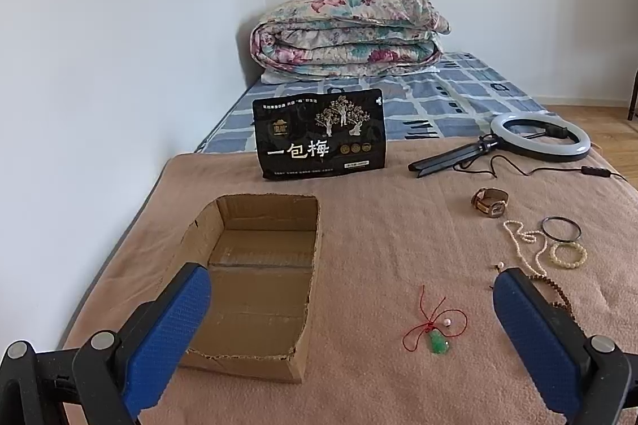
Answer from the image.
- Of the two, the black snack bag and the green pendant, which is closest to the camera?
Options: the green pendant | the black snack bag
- the green pendant
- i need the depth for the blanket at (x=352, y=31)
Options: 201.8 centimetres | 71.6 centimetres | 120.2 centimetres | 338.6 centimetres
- 120.2 centimetres
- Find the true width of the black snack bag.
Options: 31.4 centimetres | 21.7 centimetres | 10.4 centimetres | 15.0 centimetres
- 15.0 centimetres
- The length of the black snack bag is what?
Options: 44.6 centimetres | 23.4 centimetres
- 23.4 centimetres
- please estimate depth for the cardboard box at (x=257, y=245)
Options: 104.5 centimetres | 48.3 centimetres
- 48.3 centimetres
